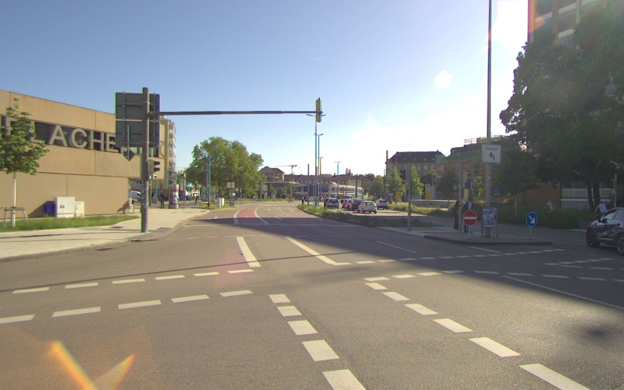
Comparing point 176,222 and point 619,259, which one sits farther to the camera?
point 176,222

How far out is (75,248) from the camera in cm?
1116

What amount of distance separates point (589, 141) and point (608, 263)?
2296 cm

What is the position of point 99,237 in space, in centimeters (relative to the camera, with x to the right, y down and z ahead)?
(-706, 137, 1281)

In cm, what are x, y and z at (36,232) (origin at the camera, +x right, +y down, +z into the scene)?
(-1066, 139, 1493)

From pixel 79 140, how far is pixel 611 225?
31220 mm

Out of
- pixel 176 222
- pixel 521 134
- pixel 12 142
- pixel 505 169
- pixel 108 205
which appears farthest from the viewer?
pixel 521 134

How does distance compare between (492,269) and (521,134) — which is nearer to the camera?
(492,269)

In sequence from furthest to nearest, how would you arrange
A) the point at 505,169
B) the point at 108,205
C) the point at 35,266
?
the point at 505,169 → the point at 108,205 → the point at 35,266

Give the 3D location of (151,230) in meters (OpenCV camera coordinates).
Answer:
(-7.10, 1.49, 16.96)

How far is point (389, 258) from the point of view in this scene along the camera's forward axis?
9.49 m

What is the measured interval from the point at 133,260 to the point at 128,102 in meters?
11.0

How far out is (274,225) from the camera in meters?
18.8

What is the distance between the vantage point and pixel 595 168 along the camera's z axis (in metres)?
29.3

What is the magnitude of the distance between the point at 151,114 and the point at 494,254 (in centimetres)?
1513

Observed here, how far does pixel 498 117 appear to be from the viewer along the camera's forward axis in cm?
3794

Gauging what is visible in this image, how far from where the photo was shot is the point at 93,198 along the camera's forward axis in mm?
28556

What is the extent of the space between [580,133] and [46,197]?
125ft

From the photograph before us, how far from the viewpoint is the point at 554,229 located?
71.5ft

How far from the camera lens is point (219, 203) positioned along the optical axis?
50514 millimetres

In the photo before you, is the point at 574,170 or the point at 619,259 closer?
the point at 619,259

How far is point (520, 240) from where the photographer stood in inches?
578

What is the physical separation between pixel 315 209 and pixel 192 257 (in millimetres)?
32951
